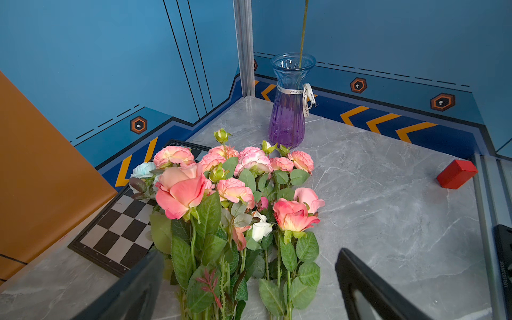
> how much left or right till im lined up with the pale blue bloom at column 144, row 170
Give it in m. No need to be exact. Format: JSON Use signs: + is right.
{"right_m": -0.22}
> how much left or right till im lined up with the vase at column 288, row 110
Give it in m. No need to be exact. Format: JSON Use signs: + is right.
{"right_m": 0.10}
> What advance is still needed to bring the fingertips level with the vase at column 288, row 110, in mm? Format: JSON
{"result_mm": 396}
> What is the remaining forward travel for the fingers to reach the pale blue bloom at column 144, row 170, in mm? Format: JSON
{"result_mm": 264}
